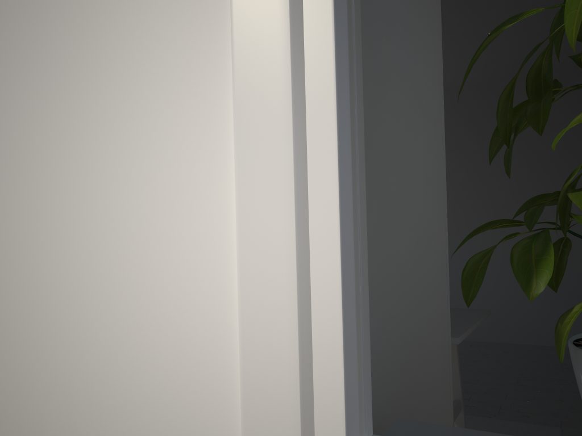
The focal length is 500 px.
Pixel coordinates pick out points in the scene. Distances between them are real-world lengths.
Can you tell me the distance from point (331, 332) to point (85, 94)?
0.85 ft

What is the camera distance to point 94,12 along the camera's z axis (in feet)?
1.22

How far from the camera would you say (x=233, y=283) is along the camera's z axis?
12.2 inches

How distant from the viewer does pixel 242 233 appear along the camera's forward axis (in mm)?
300

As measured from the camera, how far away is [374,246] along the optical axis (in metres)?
0.59

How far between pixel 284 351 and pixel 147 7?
0.25 metres

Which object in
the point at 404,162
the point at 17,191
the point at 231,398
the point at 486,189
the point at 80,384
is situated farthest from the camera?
the point at 486,189

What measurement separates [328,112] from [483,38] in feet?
13.8

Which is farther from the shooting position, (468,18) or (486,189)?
(486,189)

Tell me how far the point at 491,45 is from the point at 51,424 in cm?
440

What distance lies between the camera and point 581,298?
4576 millimetres

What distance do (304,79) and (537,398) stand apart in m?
3.49

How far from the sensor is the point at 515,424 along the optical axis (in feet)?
9.00

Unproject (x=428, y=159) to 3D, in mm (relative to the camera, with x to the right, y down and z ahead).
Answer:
(226, -129, 830)

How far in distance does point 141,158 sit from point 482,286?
200 inches

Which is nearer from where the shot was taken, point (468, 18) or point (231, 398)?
point (231, 398)

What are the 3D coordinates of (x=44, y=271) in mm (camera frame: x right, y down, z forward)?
(-197, 27, 402)

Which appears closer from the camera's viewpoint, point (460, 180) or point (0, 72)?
point (0, 72)

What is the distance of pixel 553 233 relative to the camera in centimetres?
469

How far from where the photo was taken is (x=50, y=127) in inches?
15.6

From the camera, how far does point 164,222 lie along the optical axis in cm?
34

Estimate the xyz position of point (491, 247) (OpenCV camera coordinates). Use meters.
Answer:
(0.16, 0.01, 0.40)

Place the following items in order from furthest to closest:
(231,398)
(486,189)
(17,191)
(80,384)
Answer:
(486,189)
(17,191)
(80,384)
(231,398)
